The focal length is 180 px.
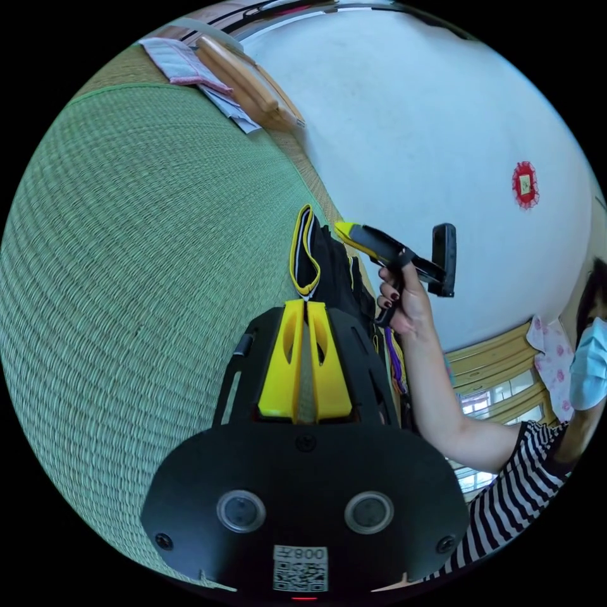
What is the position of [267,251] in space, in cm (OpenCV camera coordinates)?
(-4.1, -5.7, 17.3)

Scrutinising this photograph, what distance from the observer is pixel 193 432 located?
0.229 feet

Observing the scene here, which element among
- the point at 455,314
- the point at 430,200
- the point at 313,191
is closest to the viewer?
the point at 313,191

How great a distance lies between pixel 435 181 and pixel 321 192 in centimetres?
44.8

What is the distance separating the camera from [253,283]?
0.475ft

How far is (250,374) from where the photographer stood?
0.073 metres

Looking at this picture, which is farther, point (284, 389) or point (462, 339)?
point (462, 339)

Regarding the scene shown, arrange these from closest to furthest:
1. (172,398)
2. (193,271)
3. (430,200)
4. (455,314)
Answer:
1. (172,398)
2. (193,271)
3. (430,200)
4. (455,314)

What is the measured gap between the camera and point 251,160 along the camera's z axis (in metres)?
0.186

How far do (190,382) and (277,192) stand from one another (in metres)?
0.260

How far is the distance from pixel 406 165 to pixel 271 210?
1.961 feet

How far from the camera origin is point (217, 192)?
0.127 meters

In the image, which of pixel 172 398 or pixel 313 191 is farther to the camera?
pixel 313 191

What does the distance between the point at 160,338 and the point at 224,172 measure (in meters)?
0.168

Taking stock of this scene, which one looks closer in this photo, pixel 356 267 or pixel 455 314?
pixel 356 267

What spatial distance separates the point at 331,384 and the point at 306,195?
39.6 cm

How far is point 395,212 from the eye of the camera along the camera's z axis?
59.7 centimetres

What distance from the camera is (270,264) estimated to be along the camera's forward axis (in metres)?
0.174

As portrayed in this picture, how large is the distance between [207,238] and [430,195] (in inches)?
30.66

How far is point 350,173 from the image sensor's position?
0.518 meters

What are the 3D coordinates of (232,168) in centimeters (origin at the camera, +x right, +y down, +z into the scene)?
(-8.3, -15.5, 15.0)

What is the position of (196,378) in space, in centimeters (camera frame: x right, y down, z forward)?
(-6.2, 3.9, 8.3)

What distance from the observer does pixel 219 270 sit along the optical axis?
0.117m
